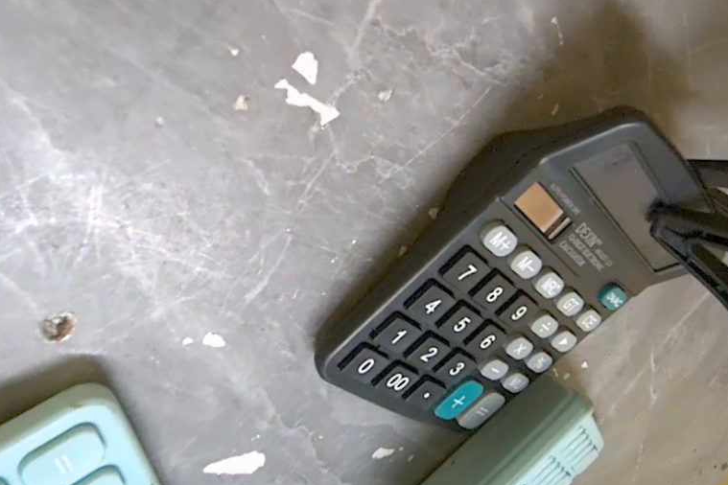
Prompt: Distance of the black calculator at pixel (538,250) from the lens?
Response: 24.3 cm

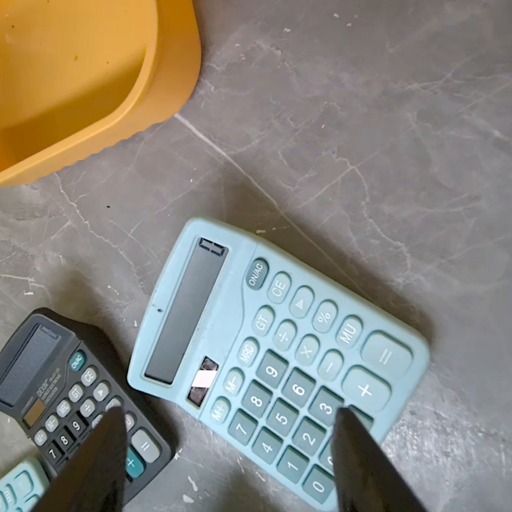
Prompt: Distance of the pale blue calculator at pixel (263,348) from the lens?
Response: 23.5 cm

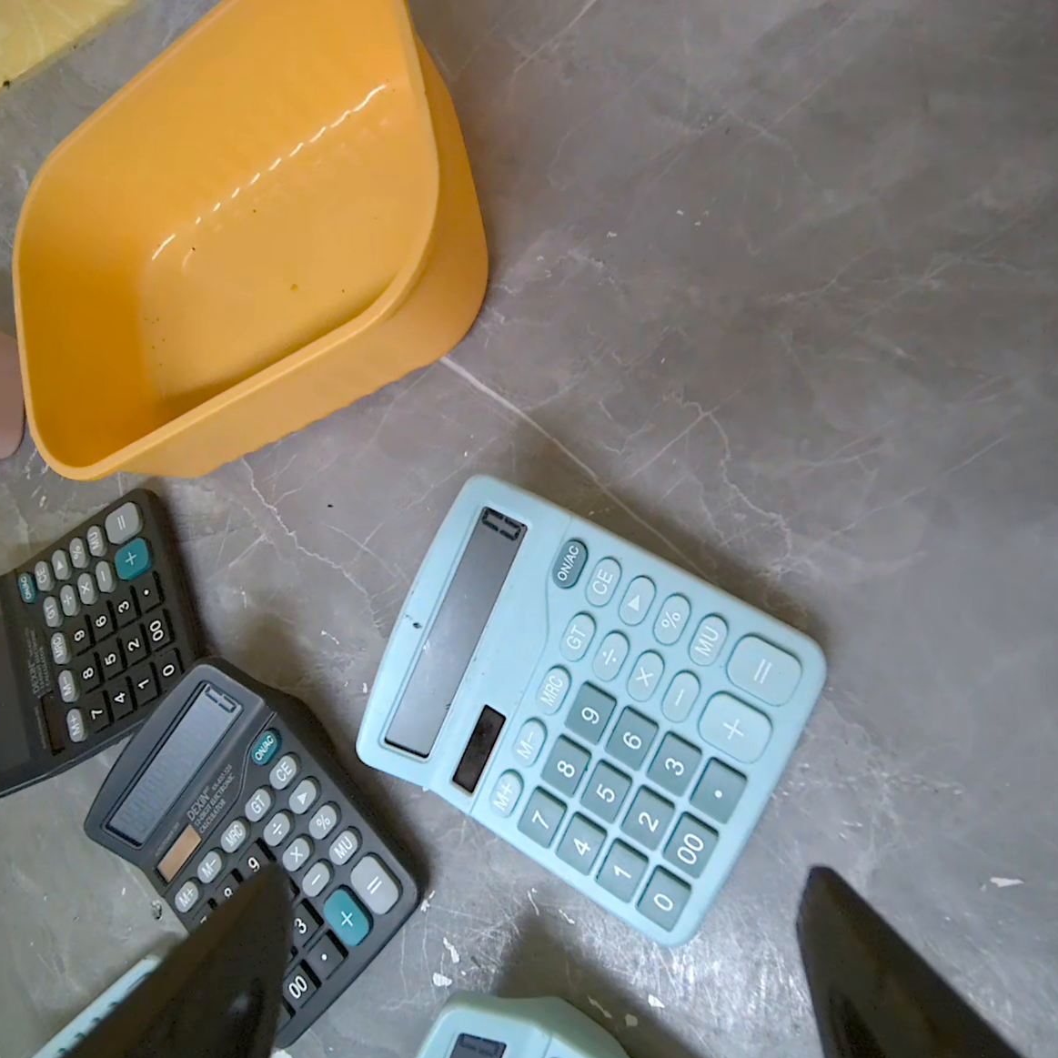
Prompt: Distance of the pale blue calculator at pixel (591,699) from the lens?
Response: 23.2 cm

